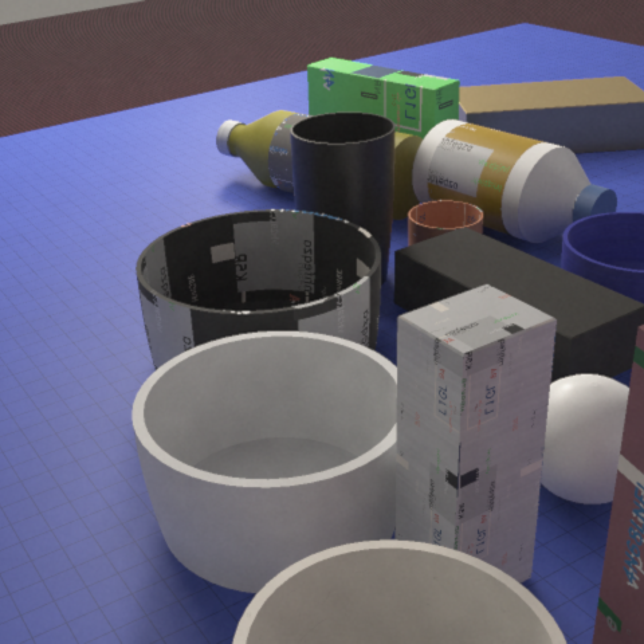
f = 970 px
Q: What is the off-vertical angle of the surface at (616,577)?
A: 0°
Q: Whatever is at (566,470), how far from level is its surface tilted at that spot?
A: 88°
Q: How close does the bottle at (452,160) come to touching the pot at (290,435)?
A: 10 inches
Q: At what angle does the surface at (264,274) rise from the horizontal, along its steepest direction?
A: 85°
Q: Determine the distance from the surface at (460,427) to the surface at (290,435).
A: 6 inches
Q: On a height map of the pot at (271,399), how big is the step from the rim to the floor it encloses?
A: 2 inches
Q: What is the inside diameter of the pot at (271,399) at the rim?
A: 4 inches
